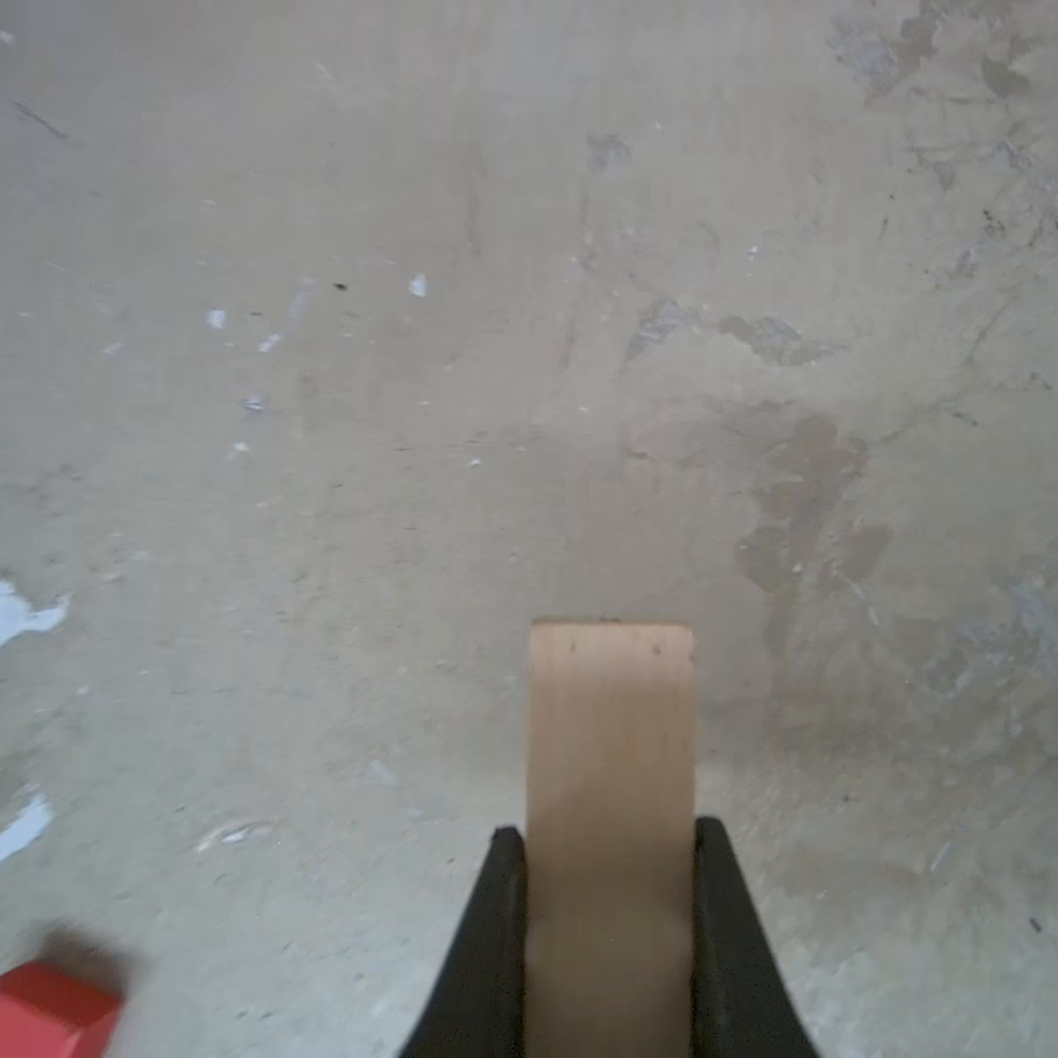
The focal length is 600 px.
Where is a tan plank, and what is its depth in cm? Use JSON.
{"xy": [607, 967], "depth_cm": 7.6}
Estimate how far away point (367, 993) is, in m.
0.16
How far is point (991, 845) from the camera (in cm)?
16.6
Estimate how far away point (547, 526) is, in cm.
19.0
